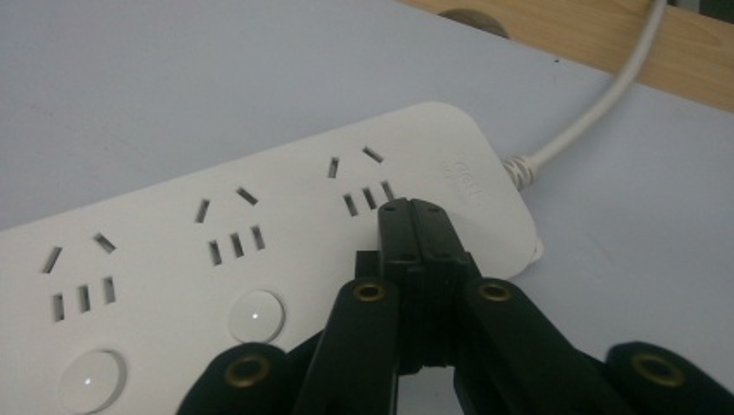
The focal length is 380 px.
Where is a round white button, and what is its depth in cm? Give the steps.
Position in the image: (92, 379)
Edges: (61, 382), (123, 382)
Apparent size = 123 - 61 = 62 px
True size ~ 1.6 cm
Distance from the camera = focal length * true size / apparent size = 380 * 1.6 / 62 = 9.8 cm
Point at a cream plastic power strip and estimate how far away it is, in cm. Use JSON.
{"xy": [203, 263], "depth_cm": 11.2}
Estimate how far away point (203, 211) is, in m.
0.119
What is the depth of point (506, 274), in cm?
11.4
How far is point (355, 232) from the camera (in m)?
0.118
